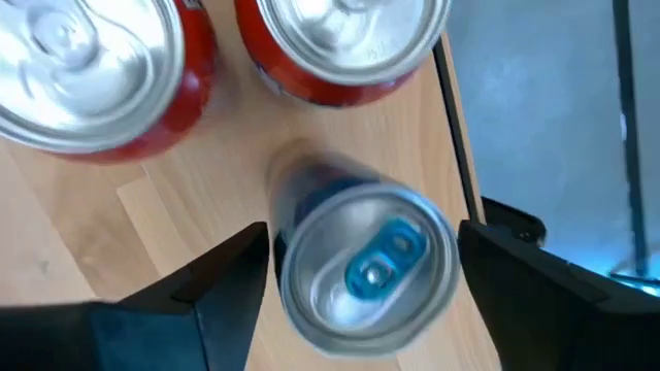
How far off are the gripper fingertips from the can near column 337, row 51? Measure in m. ~0.059 m
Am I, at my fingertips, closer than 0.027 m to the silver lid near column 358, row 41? no
